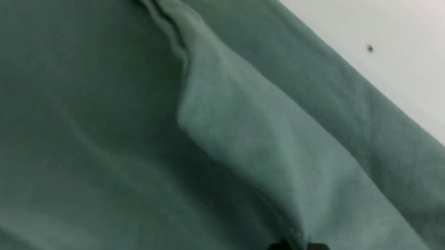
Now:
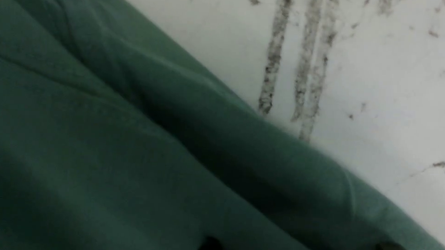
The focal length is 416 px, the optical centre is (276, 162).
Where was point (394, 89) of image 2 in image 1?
out of view
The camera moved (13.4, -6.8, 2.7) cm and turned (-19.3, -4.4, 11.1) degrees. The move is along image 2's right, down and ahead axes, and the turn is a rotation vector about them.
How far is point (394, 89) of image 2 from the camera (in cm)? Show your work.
In image 1: out of view, so can't triangulate
Depth by eye ≈ 11.9 cm
